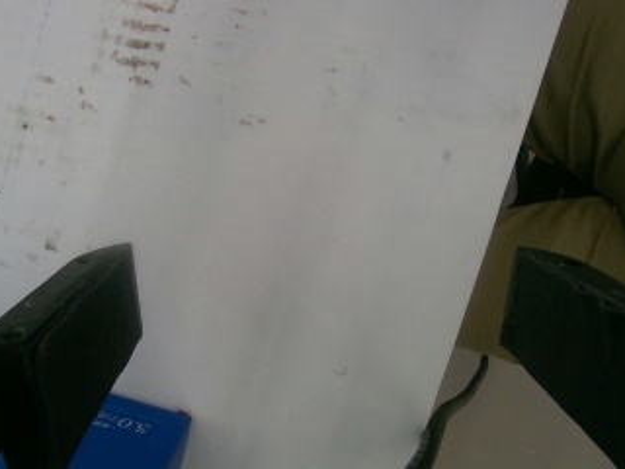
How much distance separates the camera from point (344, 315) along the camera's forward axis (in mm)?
266

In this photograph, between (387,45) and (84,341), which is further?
(387,45)

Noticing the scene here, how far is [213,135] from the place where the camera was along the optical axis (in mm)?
257

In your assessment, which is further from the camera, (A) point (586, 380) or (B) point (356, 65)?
(B) point (356, 65)

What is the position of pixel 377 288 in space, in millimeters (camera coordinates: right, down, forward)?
(40, 33, 267)

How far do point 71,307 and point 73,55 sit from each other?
24.7 centimetres

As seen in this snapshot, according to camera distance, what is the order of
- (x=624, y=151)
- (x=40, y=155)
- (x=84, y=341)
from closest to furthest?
1. (x=84, y=341)
2. (x=40, y=155)
3. (x=624, y=151)

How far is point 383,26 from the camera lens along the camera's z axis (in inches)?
10.22

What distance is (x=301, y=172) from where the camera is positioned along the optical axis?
26.1 cm

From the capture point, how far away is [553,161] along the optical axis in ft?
1.526

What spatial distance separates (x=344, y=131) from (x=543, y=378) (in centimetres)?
19.9

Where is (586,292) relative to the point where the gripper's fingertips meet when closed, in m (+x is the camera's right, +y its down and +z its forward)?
(0.046, 0.002, -0.039)

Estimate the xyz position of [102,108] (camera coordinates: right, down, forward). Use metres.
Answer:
(-0.130, -0.078, 0.252)

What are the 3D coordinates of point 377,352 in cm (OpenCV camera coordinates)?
(4.0, 7.4, 26.9)

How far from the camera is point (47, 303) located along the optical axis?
65mm

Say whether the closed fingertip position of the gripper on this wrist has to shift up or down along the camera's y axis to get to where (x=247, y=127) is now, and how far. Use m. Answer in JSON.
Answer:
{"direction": "up", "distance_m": 0.073}

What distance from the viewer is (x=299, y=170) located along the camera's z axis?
261 millimetres

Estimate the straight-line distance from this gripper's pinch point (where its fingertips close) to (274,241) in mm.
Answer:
150

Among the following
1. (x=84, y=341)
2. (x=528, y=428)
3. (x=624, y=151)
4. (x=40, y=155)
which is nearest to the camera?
(x=84, y=341)

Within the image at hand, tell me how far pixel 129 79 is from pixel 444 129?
19.5cm

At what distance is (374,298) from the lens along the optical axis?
0.875ft

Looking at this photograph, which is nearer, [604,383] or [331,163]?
[604,383]

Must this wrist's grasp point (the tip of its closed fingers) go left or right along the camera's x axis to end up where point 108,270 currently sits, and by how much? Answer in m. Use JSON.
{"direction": "left", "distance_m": 0.039}

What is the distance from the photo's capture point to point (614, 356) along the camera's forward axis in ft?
0.230

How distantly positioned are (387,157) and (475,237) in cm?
7.3

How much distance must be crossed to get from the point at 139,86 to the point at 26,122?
0.075 m

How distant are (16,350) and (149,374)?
0.751 ft
